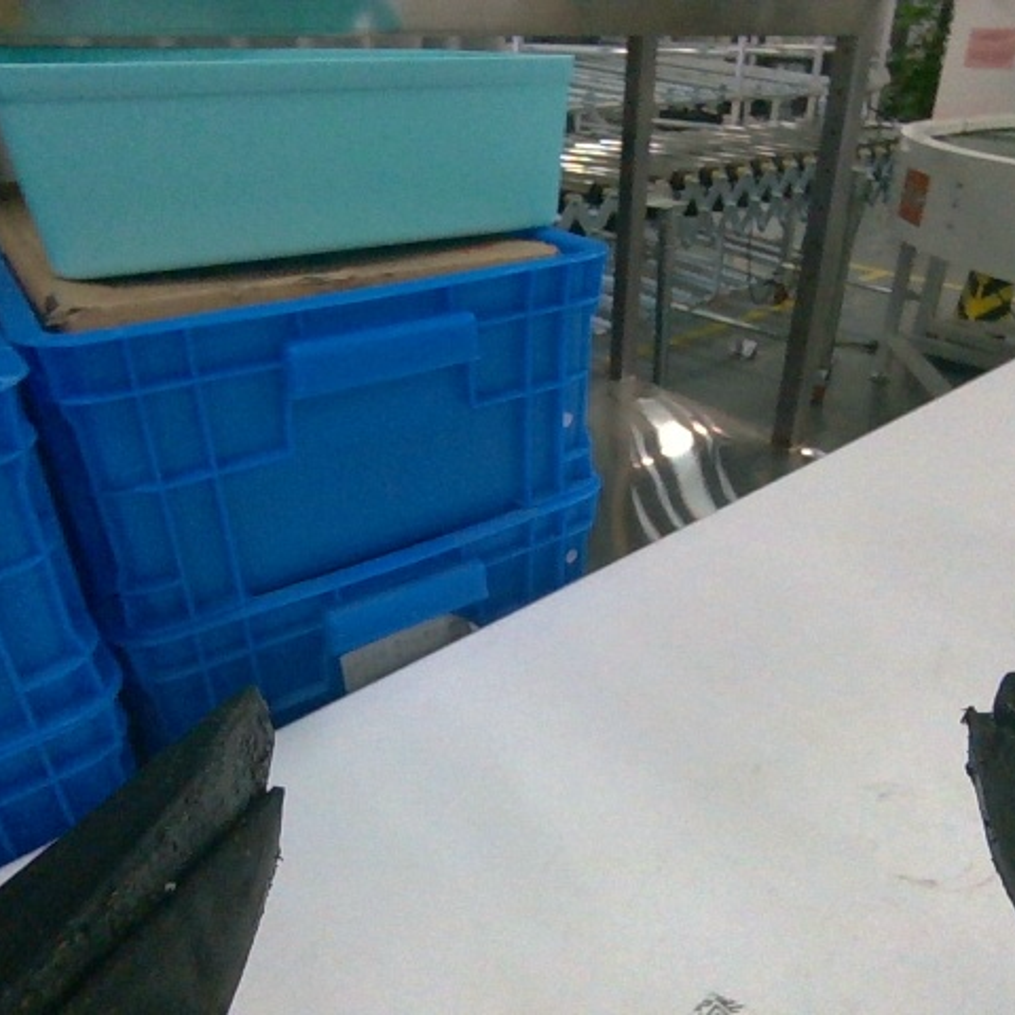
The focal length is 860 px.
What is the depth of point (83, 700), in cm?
38.5
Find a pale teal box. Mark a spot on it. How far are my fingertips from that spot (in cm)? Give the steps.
Where the fingertips would meet: pixel (630, 722), depth ≈ 10.0 cm
Pale teal box: pixel (265, 149), depth ≈ 44.3 cm
Ahead = object depth − fingertip depth = 44.3 − 10.0 = 34.3 cm
Right of the fingertips ≈ -16.0 cm
Down from the fingertips ≈ -22.1 cm
Distance = √(ahead² + right² + down²) = √(34.3² + (-16.0)² + (-22.1)²) = 43.8 cm
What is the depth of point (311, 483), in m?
0.454
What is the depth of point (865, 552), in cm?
60.6
